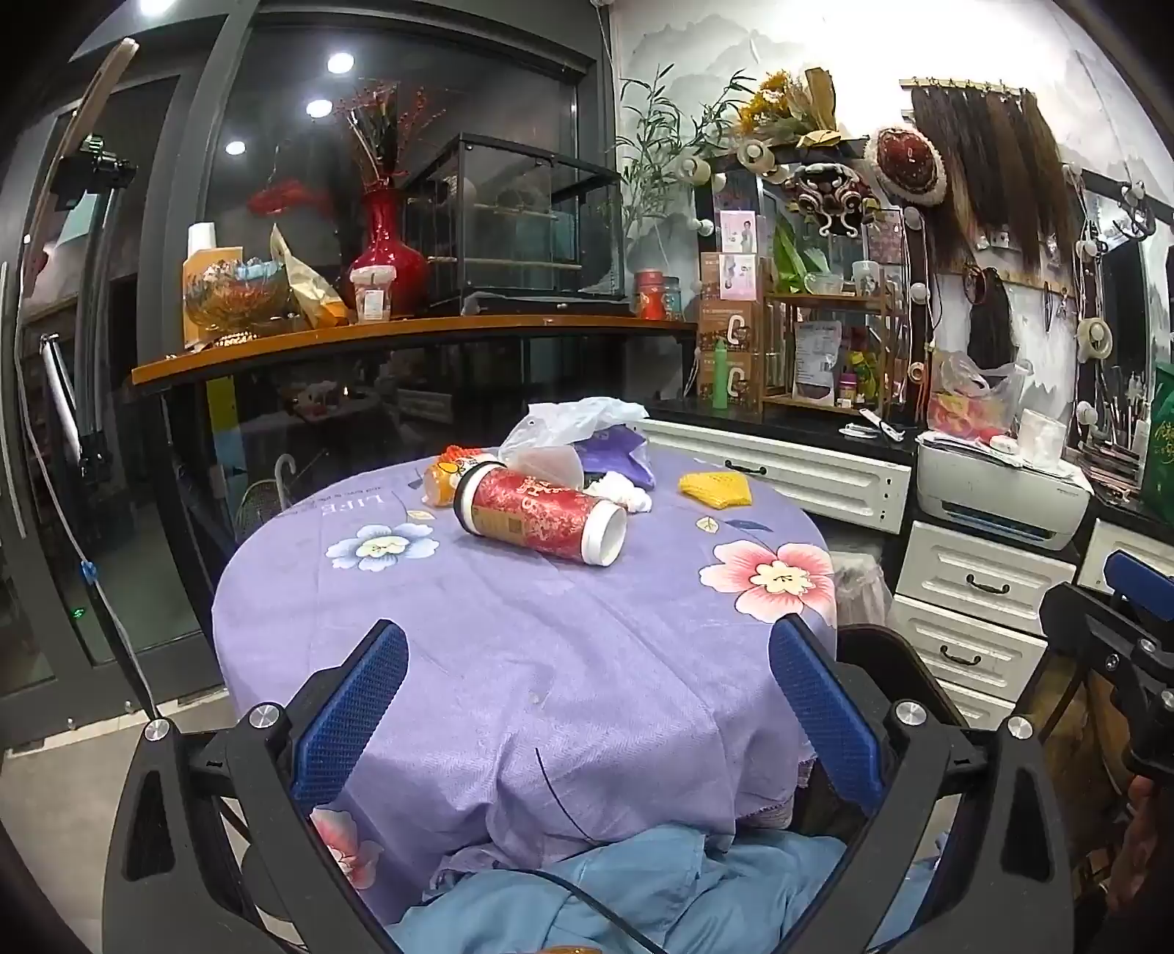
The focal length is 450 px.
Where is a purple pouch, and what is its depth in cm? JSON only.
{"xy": [621, 452], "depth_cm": 65.2}
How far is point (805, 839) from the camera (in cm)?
29.4
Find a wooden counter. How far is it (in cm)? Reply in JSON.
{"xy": [412, 338], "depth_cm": 81.9}
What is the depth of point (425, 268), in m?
1.031
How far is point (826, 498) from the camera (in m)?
0.899
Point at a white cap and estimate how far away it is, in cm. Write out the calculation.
Position in the image: (604, 535)
Opposite edges: (595, 565), (613, 503)
Apparent size = √((613 − 595)² + (565 − 503)²) = 65 px
Real size ≈ 6.1 cm
Depth = focal length × real size / apparent size = 450 × 6.1 / 65 = 42.2 cm
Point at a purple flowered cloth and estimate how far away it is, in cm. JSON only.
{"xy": [514, 646], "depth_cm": 32.2}
